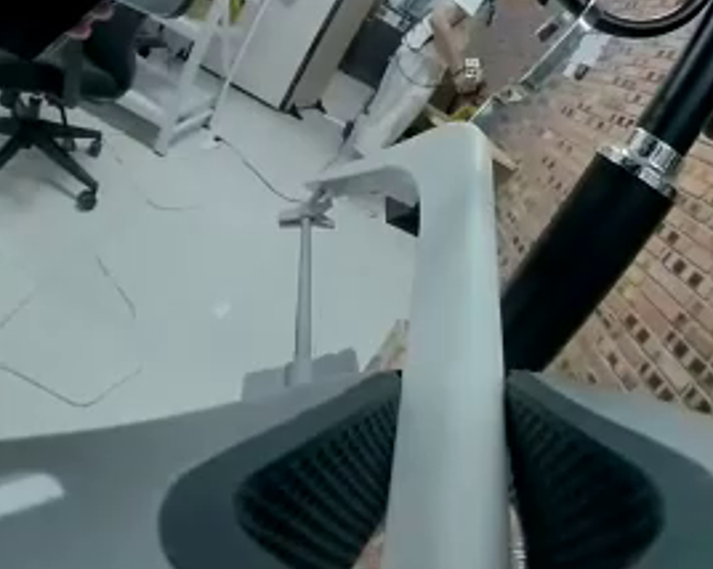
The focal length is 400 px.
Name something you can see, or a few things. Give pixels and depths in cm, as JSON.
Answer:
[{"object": "coat rack", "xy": [586, 251], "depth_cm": 16.8}]

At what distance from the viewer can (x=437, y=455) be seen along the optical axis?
9.8 centimetres

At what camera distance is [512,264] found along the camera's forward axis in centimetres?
180.1

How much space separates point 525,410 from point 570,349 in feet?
4.602

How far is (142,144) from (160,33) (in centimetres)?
105.3

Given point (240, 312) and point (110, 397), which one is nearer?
point (110, 397)

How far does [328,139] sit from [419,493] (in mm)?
3116

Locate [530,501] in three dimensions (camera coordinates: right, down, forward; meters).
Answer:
(0.038, 0.054, 0.089)

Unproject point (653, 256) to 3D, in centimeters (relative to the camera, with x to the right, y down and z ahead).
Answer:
(91.8, -4.5, 104.0)

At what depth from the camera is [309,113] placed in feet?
10.832

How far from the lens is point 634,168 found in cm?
14.7

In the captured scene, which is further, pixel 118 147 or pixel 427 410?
pixel 118 147

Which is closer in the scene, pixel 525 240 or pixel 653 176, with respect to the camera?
pixel 653 176

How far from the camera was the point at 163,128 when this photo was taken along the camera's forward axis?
1.699 m

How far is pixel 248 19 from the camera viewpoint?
180.7 cm

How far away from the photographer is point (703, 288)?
2.769ft

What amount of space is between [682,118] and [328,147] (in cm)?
287.8

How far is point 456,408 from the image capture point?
0.104 metres
